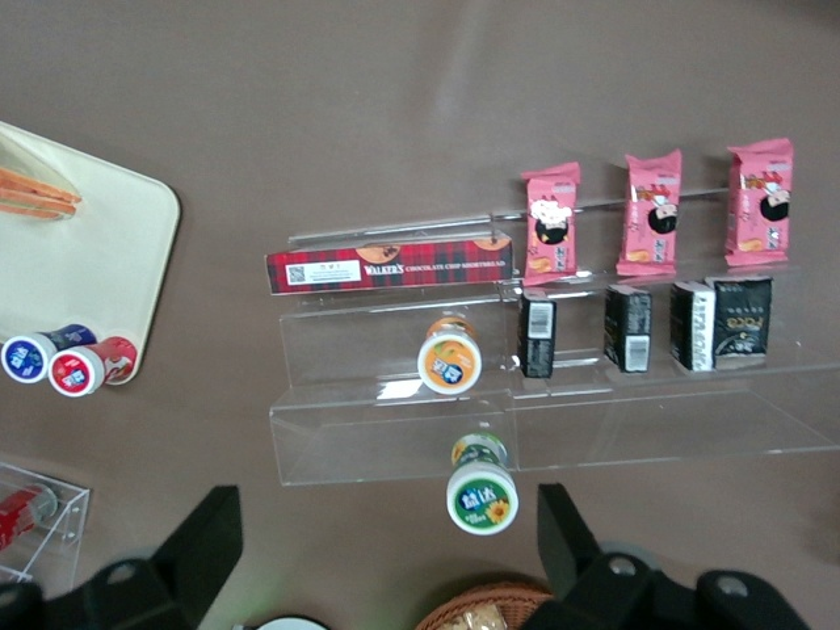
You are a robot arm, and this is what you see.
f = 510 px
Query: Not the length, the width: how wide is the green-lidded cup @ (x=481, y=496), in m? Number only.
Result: 0.051
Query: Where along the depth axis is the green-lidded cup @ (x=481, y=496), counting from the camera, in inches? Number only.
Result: 15.4
